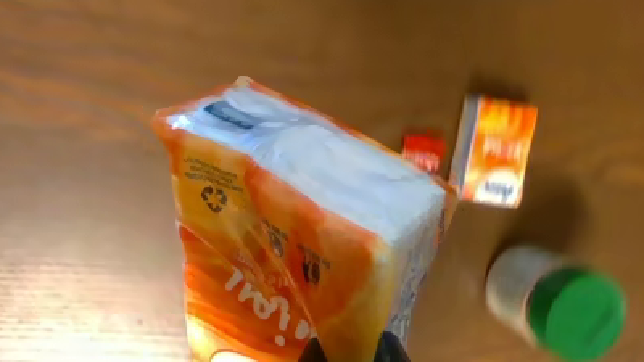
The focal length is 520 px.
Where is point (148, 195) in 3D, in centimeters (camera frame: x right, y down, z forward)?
(-11.6, 1.0, 35.7)

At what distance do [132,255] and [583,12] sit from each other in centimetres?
38.9

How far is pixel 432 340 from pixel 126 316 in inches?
9.28

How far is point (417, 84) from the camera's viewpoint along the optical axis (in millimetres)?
387

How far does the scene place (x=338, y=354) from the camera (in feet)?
0.28

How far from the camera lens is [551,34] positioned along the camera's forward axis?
40.5cm

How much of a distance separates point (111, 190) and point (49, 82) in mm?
77

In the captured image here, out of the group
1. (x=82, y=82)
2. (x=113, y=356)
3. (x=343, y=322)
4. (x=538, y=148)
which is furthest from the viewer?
(x=538, y=148)

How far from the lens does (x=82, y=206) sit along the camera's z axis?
0.35 meters

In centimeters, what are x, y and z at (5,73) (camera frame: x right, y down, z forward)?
(-19.4, -6.6, 32.9)

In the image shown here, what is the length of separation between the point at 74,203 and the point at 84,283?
0.182 ft

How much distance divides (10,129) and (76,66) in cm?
5.7

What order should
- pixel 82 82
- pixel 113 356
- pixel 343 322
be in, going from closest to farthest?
pixel 343 322 < pixel 82 82 < pixel 113 356

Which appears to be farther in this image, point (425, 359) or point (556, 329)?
point (425, 359)

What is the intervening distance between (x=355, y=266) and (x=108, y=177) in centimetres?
30.9

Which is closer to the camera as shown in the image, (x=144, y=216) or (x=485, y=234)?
(x=144, y=216)

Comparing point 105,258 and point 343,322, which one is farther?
point 105,258

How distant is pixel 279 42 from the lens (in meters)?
0.36

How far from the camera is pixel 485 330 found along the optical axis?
1.416 ft

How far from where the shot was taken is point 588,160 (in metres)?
0.43

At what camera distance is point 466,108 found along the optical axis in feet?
1.28

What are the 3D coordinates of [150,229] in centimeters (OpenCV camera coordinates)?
(-11.7, 3.3, 36.1)

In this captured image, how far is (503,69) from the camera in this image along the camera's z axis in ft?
1.31
